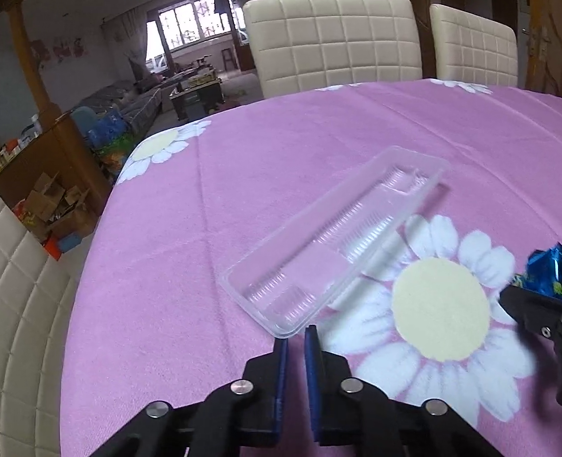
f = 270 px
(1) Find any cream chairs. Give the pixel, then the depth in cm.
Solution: 331,44, 48 cm
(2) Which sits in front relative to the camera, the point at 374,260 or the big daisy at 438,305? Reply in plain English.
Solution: The big daisy at 438,305 is in front.
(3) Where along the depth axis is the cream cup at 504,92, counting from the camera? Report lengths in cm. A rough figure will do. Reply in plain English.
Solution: I can't answer that: there isn't a cream cup in the photo.
